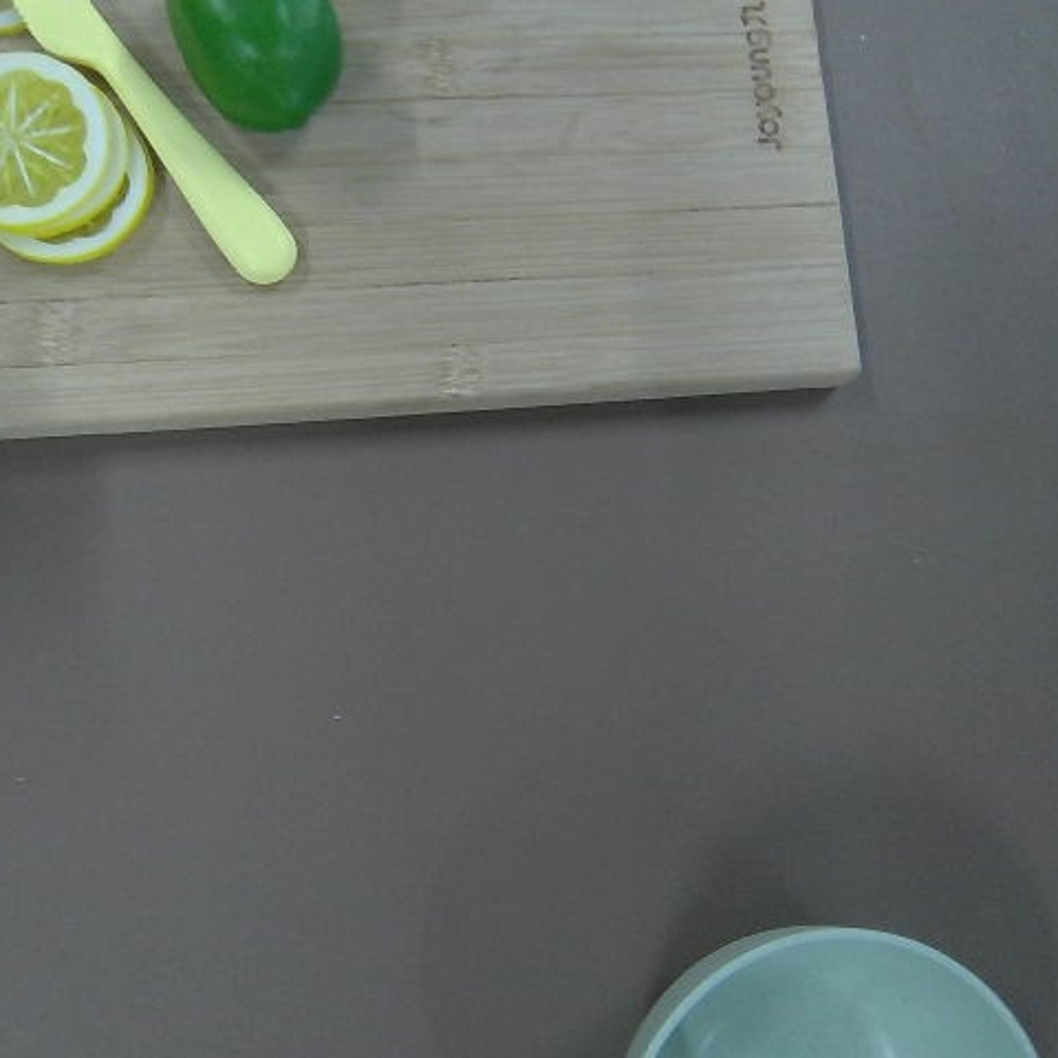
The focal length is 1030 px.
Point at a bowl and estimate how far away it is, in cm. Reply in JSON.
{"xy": [812, 990], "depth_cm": 34.8}
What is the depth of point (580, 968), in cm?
34.7
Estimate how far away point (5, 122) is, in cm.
33.1
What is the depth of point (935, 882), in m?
0.362
